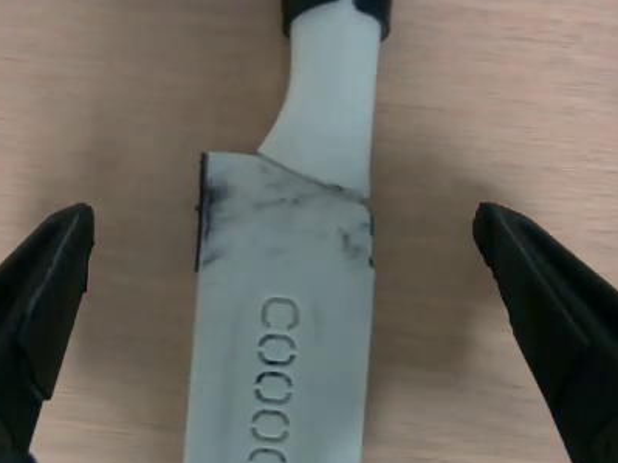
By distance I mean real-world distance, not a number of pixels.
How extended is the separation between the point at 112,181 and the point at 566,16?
0.149 meters

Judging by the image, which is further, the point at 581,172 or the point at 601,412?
the point at 581,172

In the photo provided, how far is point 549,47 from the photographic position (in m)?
0.164

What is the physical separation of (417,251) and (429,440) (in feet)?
0.186

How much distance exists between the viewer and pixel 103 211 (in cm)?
14.6

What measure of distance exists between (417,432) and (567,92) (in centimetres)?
11.4

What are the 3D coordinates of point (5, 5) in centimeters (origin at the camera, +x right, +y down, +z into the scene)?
(-9.3, -7.0, 14.4)

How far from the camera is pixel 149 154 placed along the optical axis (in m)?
0.149

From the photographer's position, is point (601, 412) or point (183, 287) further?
point (183, 287)

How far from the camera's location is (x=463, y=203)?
0.156 metres

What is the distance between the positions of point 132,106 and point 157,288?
2.21 inches

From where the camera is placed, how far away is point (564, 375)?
9.8 cm

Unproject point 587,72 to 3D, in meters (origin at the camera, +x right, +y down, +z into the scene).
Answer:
(0.085, -0.049, 0.165)

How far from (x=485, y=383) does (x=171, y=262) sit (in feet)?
0.329

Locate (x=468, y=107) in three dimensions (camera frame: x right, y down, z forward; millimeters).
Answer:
(48, -38, 161)

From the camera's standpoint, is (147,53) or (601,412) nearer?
(601,412)

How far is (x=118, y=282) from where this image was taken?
0.146 m

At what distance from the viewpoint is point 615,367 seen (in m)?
0.086

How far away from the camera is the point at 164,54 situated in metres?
0.150

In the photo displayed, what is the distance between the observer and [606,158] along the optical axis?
16.4 centimetres
